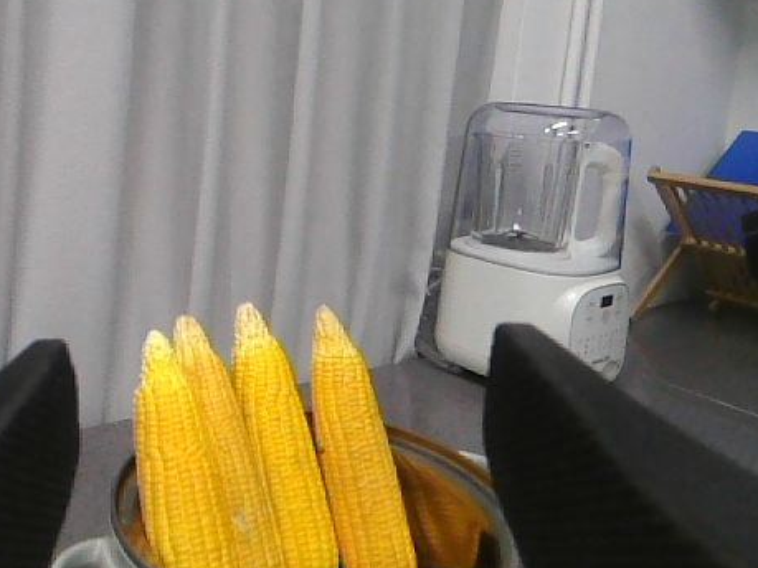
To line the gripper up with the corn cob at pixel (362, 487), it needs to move 2.4 in right.
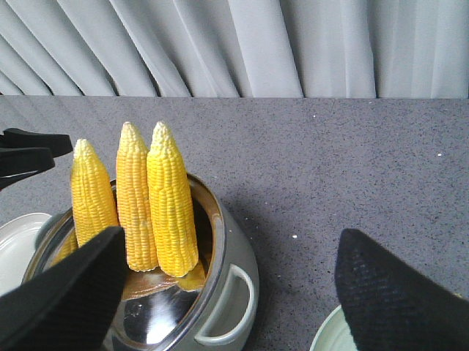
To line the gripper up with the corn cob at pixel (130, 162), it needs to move 4.4 in left.
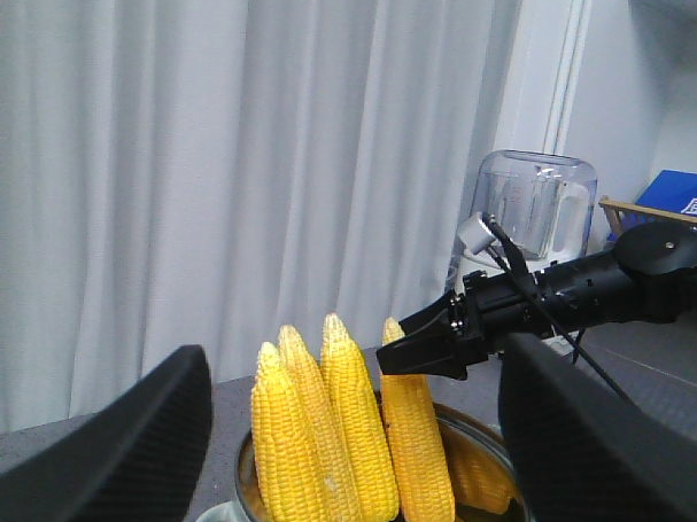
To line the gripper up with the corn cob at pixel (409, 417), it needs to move 2.2 in right.
